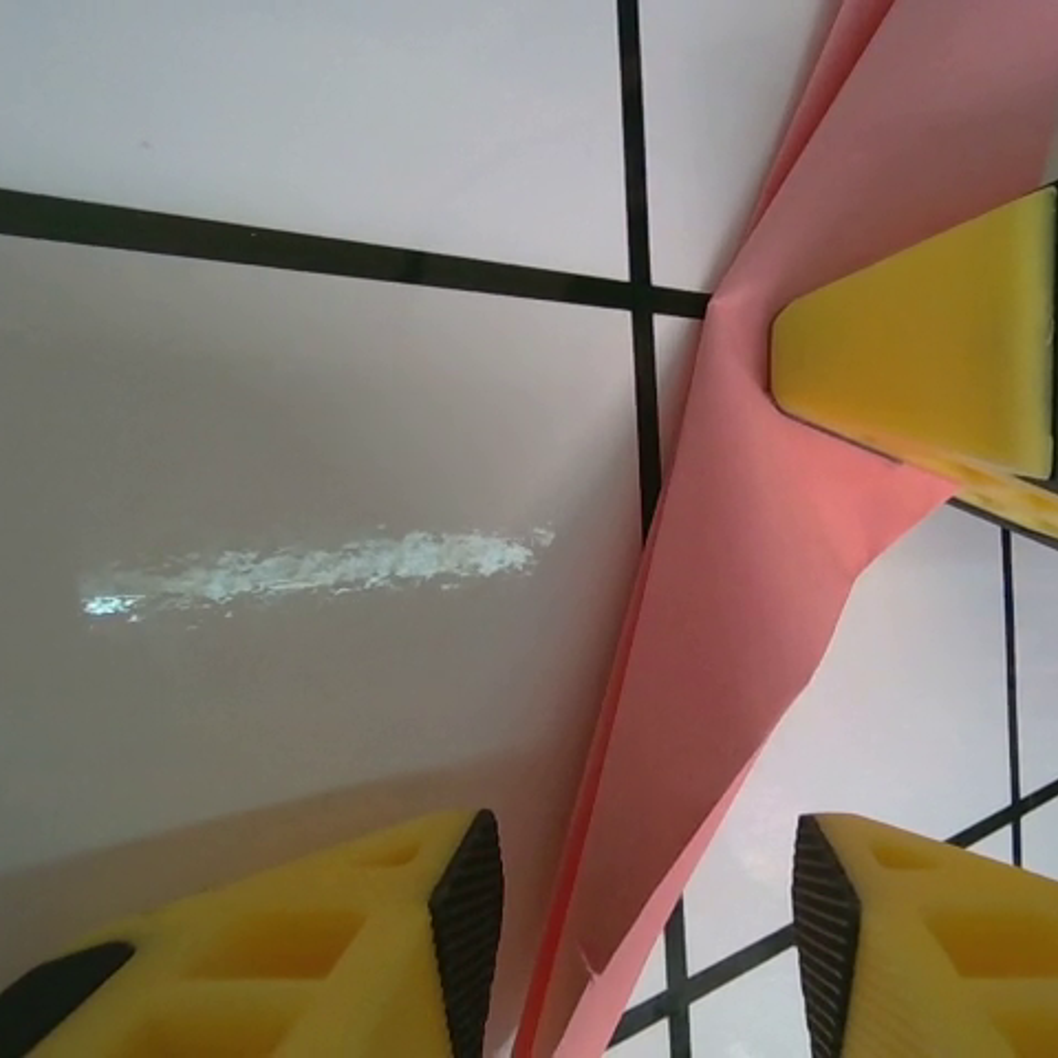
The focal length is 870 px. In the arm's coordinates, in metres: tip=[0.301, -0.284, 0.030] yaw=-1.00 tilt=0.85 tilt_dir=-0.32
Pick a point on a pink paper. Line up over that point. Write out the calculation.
Pink paper: pixel (931, 104)
Where the gripper would land: (533, 809)
Gap right in the image ≈ 0.069 m
Gap up in the image ≈ 0.109 m
Image right, in the arm's axes = (cos(yaw), sin(yaw)) = (cos(-1.00), sin(-1.00)) = (0.540, -0.841)
Image up, in the arm's axes = (-sin(yaw), cos(yaw)) = (0.841, 0.540)
Move = gap right × image right + gap up × image up = 0.069 × (0.540, -0.841) + 0.109 × (0.841, 0.540) = (0.129, 0.001) m
Target = tip + move = (0.301, -0.284) + (0.129, 0.001) = (0.430, -0.283) m
Distance to move = √(0.129² + 0.001²) = 0.129 m
Already lined up (within 0.02 m)? 0.129 ≥ 0.02, so no
